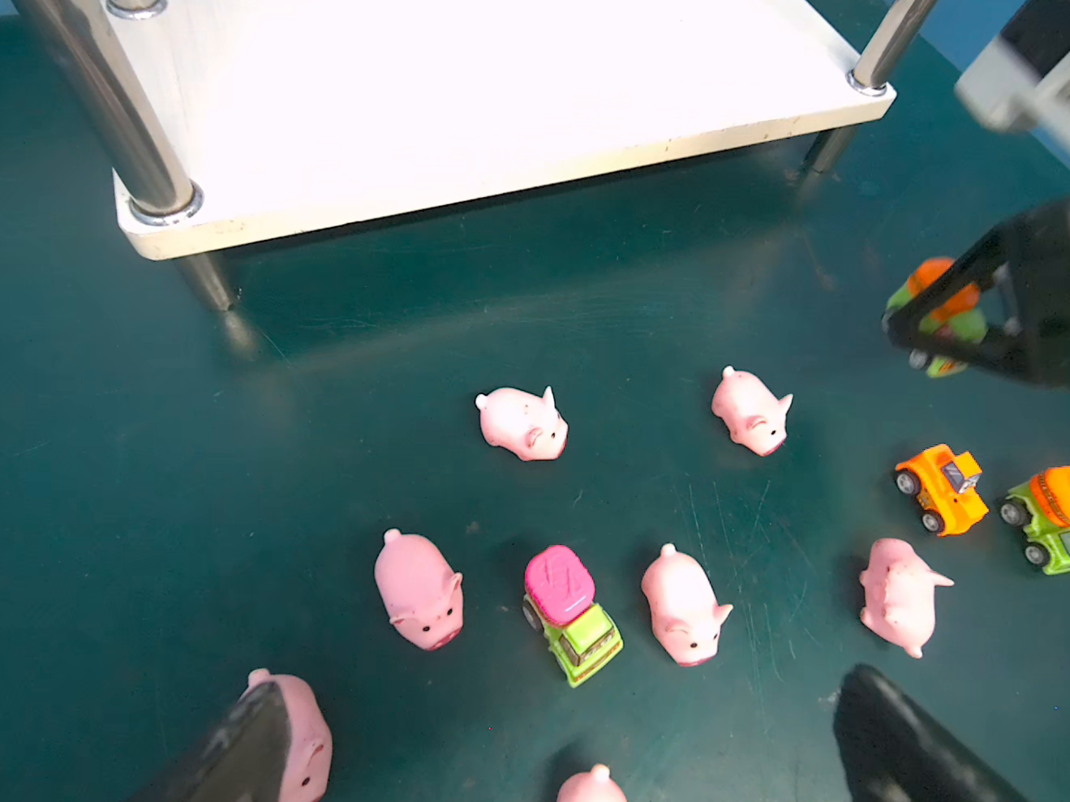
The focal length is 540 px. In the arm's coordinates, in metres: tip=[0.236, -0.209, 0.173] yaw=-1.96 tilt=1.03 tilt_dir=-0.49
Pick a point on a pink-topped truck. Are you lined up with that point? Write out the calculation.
Pink-topped truck: pixel (571, 616)
Going straight down, the gripper lands at: (488, 733)
Offset right in the image ≈ 0.031 m
Offset up in the image ≈ 0.039 m
Image right, in the arm's axes = (cos(yaw), sin(yaw)) = (cos(-1.96), sin(-1.96)) = (-0.379, -0.925)
Image up, in the arm's axes = (-sin(yaw), cos(yaw)) = (0.925, -0.379)
Move = offset right × image right + offset up × image up = 0.031 × (-0.379, -0.925) + 0.039 × (0.925, -0.379) = (0.024, -0.043) m
Target = tip + move = (0.236, -0.209) + (0.024, -0.043) = (0.260, -0.252) m
Length of the move = √(0.024² + (-0.043)²) = 0.049 m
Lined up (within 0.02 m)? 0.049 ≥ 0.02, so no
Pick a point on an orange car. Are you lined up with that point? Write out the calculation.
Orange car: pixel (942, 491)
Going straight down, the gripper lands at: (488, 733)
Offset right in the image ≈ 0.243 m
Offset up in the image ≈ 0.105 m
Image right, in the arm's axes = (cos(yaw), sin(yaw)) = (cos(-1.96), sin(-1.96)) = (-0.379, -0.925)
Image up, in the arm's axes = (-sin(yaw), cos(yaw)) = (0.925, -0.379)
Move = offset right × image right + offset up × image up = 0.243 × (-0.379, -0.925) + 0.105 × (0.925, -0.379) = (0.005, -0.265) m
Target = tip + move = (0.236, -0.209) + (0.005, -0.265) = (0.241, -0.474) m
Length of the move = √(0.005² + (-0.265)²) = 0.265 m
Lined up (within 0.02 m)? 0.265 ≥ 0.02, so no
